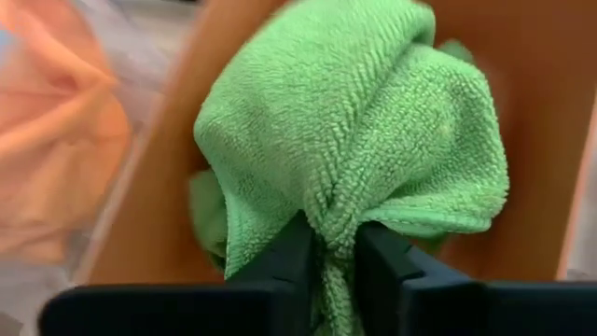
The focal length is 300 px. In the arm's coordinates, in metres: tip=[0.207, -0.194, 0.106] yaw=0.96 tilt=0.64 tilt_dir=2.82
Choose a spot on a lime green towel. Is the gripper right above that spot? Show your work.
Lime green towel: at (354, 140)
Spot straight below the gripper: (334, 220)
Error right in the image ~ 0.010 m
Error up in the image ~ 0.021 m
Image right, in the arm's axes = (cos(yaw), sin(yaw)) = (cos(0.96), sin(0.96)) = (0.574, 0.819)
Image up, in the arm's axes = (-sin(yaw), cos(yaw)) = (-0.819, 0.574)
Move = error right * image right + error up * image up = 0.010 * (0.574, 0.819) + 0.021 * (-0.819, 0.574) = (-0.011, 0.020) m
New position = tip + move = (0.207, -0.194) + (-0.011, 0.020) = (0.196, -0.174) m
Distance to move = sqrt((-0.011)**2 + 0.020**2) = 0.023 m
Lined up (within 0.02 m)? 0.023 >= 0.02, so no
